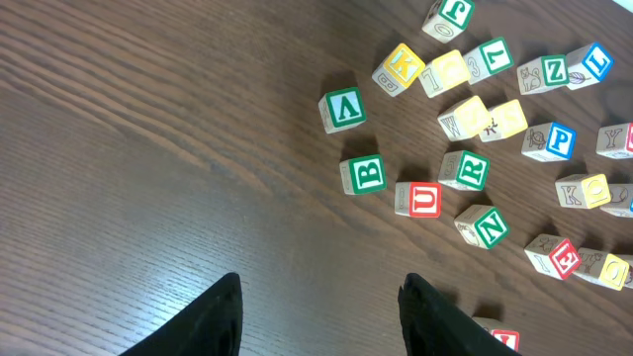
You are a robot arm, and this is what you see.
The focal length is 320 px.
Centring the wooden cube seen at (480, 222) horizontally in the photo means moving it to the left.
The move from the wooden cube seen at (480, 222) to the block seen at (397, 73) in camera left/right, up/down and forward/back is 8cm to the left, 13cm up and 1cm back.
